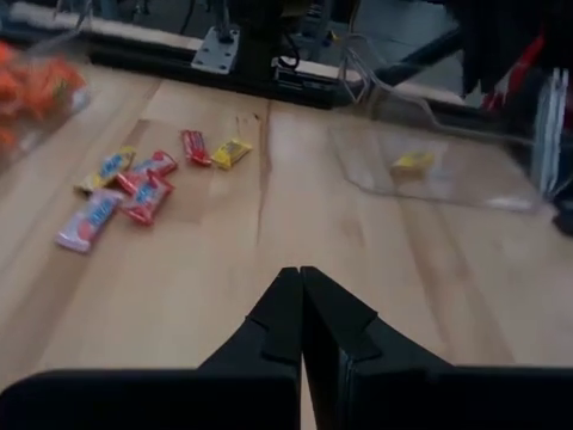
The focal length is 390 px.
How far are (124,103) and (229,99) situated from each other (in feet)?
0.424

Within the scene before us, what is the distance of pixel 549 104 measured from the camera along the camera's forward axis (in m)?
0.487

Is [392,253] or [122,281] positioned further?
[392,253]

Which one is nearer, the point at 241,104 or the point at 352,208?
the point at 352,208

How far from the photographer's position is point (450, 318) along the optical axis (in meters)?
0.290

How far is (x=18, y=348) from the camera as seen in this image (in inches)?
7.76

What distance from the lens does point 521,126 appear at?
0.521 meters

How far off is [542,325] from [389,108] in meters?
0.358

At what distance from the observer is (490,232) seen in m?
0.389

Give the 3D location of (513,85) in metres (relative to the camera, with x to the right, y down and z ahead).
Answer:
(0.295, -0.169, 0.524)

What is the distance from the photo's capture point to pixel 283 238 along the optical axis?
0.314m

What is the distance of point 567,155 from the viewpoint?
0.466 m

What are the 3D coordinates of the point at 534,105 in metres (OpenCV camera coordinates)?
(0.308, -0.136, 0.503)

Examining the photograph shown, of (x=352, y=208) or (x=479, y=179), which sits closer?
(x=352, y=208)

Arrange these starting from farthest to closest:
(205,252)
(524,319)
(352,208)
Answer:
(352,208) > (524,319) > (205,252)

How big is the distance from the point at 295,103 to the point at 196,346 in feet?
1.246

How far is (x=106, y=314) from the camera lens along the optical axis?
0.739 feet

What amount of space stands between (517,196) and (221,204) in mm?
343

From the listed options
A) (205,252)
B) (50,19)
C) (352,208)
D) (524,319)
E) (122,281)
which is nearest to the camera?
(122,281)

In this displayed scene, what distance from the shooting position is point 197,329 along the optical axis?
233mm

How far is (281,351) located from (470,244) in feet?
1.148

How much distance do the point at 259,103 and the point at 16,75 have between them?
0.269 metres

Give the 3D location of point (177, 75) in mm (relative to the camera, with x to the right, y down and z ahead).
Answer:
(-143, -182, 496)
